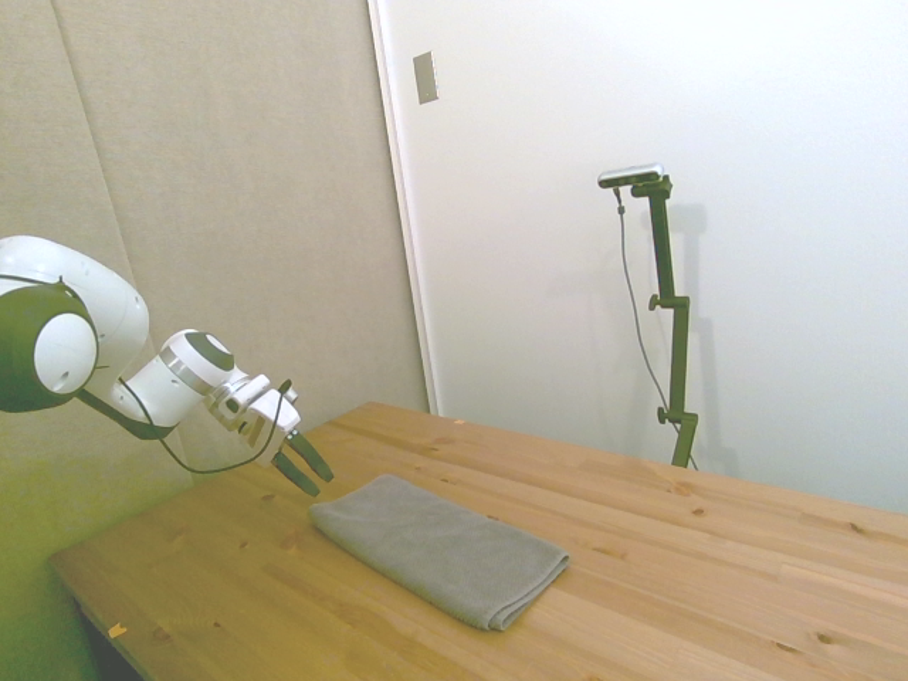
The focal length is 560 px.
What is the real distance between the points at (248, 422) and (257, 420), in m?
0.019
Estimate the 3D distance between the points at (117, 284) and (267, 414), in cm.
30.4
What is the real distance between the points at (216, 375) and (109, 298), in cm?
25.0
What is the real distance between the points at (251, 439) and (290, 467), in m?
0.082
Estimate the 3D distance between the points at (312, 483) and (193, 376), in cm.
28.4
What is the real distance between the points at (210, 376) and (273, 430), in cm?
12.8
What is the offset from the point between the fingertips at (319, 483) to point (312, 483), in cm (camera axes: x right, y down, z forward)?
-2.1, 0.9, 3.5
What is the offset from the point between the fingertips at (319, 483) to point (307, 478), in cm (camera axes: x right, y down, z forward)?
-3.1, 0.1, 3.5
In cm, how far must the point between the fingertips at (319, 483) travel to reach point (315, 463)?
5.8
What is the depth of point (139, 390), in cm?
81.3
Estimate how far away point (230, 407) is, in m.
0.896
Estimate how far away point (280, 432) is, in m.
0.880
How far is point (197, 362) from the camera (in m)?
0.828
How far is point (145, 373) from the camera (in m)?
0.823
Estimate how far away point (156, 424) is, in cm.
82.5
